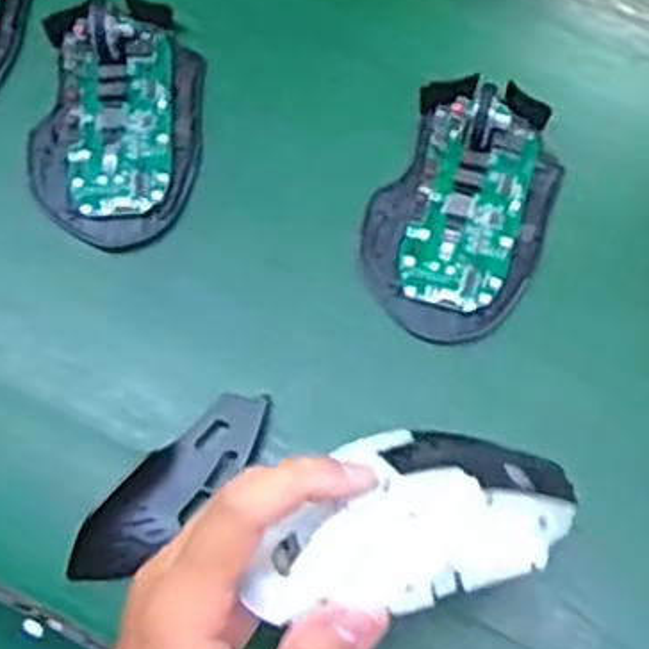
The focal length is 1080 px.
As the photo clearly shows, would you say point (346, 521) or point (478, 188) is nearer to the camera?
point (346, 521)

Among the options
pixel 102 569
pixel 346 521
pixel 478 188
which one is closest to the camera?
pixel 346 521

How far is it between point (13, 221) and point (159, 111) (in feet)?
0.263

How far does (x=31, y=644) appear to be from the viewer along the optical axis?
0.410 meters

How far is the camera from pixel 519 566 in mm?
338

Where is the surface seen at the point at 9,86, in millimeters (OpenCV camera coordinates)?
(-142, -107, 495)

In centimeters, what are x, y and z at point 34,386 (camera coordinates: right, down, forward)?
(-12.0, 2.6, 44.9)

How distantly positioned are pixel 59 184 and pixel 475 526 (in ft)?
0.808

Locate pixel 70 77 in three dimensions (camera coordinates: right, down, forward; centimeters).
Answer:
(-11.3, -10.9, 48.6)

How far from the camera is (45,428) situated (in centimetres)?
44.3

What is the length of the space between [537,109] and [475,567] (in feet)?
0.720

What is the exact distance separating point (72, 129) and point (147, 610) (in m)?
0.233

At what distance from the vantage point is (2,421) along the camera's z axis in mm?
445

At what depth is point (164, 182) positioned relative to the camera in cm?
47.1

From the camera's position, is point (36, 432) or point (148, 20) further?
point (148, 20)

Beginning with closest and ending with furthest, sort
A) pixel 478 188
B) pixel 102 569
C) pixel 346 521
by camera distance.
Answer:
1. pixel 346 521
2. pixel 102 569
3. pixel 478 188

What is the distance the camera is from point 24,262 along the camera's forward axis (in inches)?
18.30

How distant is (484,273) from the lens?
0.450 m

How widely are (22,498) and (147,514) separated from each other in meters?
0.057

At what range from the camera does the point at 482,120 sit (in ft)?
1.488

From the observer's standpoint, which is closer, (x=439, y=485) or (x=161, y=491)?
(x=439, y=485)

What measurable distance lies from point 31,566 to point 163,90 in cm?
21.4

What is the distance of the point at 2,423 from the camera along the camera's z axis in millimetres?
445
